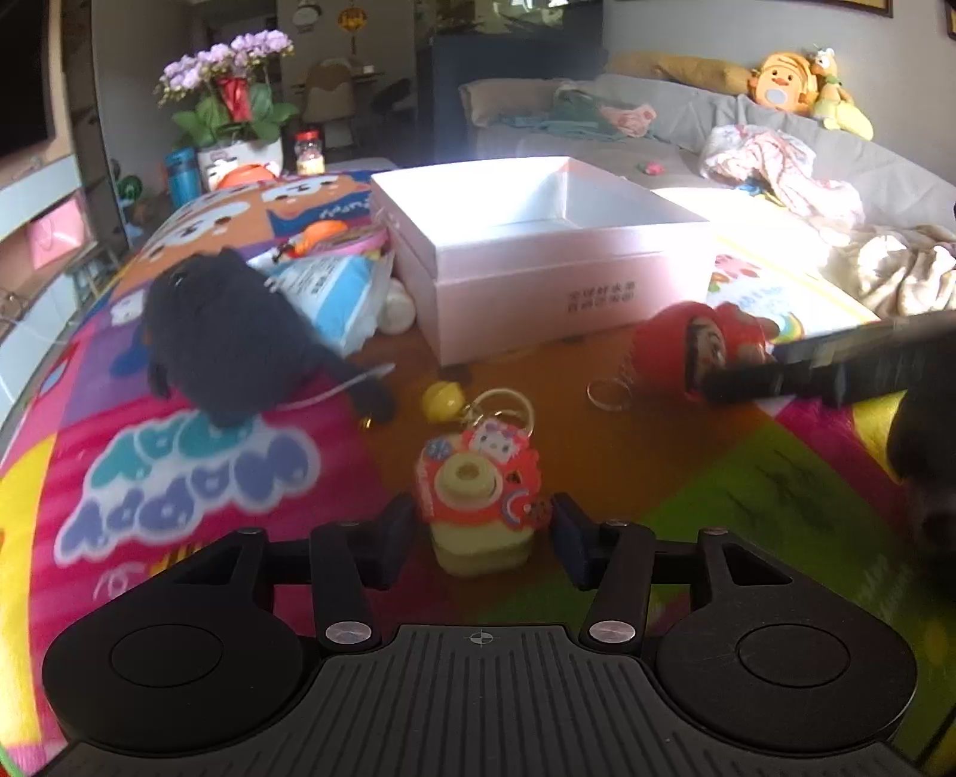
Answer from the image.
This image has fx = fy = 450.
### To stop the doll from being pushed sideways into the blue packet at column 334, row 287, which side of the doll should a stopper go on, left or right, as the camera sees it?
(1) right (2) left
2

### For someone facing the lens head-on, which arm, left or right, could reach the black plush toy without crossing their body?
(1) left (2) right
2

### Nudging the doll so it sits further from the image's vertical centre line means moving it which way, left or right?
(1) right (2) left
1

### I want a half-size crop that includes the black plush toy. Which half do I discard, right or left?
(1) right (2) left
1

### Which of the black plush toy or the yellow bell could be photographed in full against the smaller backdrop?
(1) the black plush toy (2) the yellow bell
2

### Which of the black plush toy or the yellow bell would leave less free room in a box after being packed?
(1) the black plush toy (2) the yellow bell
1

